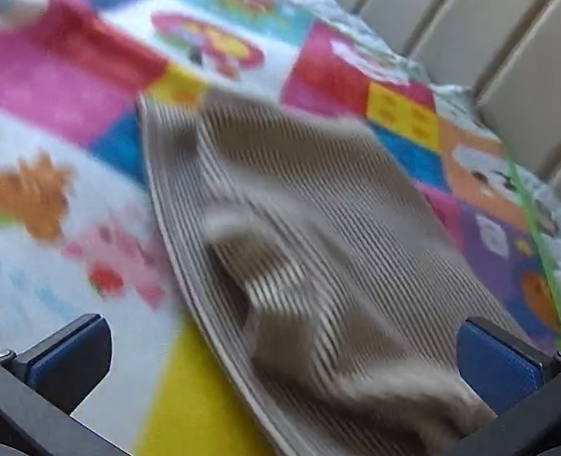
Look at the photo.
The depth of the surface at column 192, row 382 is 226 millimeters.
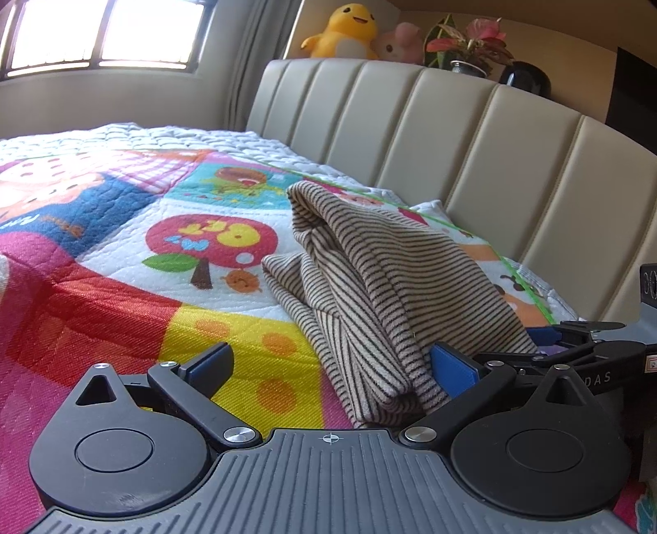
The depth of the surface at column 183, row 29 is 1324 millimeters.
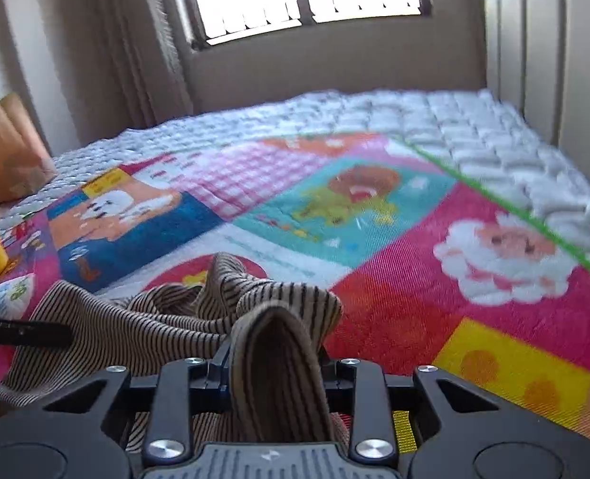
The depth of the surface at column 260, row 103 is 1955 millimeters.
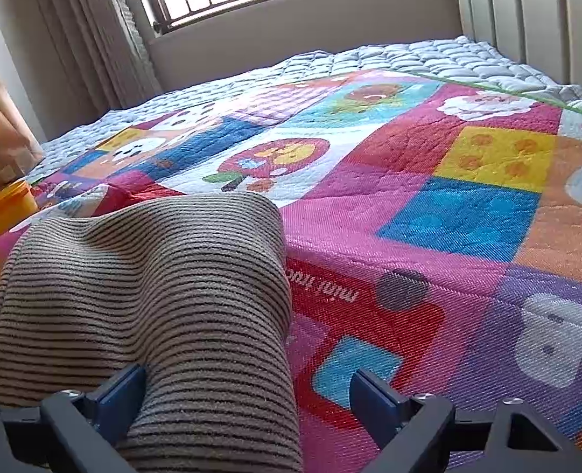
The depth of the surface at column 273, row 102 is 677 millimeters.
